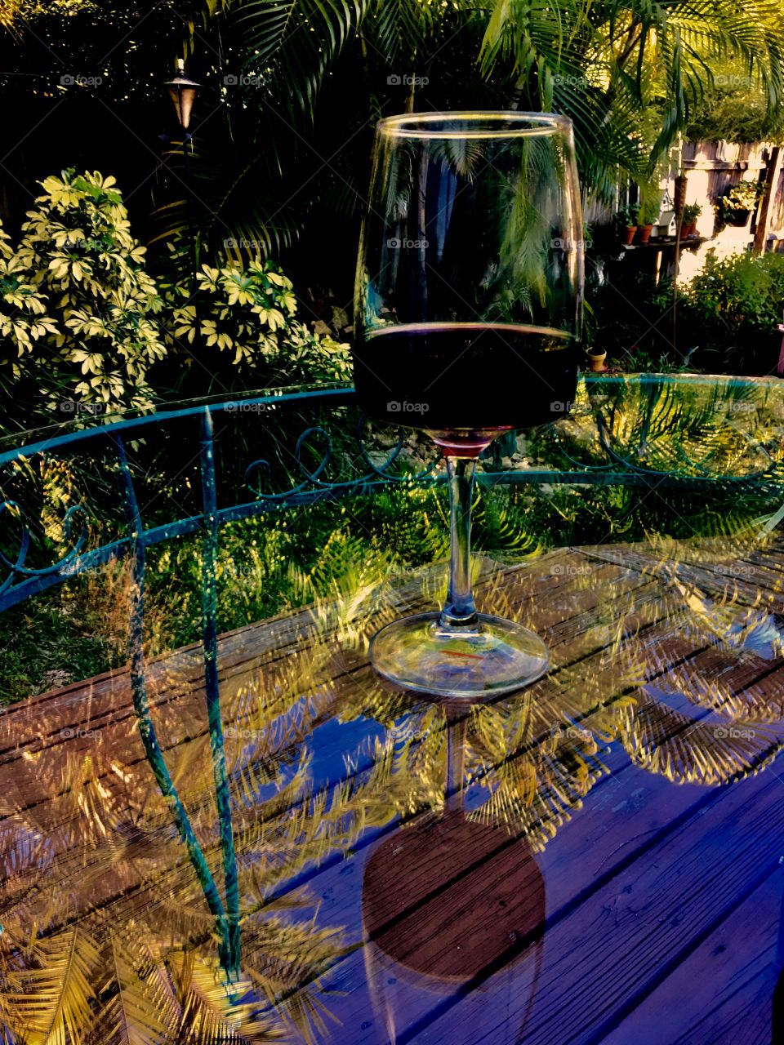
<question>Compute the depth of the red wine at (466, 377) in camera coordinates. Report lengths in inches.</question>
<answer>19.9</answer>
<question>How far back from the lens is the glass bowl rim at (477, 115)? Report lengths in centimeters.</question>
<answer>47.6</answer>
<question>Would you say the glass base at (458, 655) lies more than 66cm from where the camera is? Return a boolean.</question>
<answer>False</answer>
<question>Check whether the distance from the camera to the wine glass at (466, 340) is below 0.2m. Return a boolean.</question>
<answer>False</answer>
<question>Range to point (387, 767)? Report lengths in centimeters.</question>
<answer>44.8</answer>
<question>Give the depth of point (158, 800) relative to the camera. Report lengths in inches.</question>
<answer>17.2</answer>
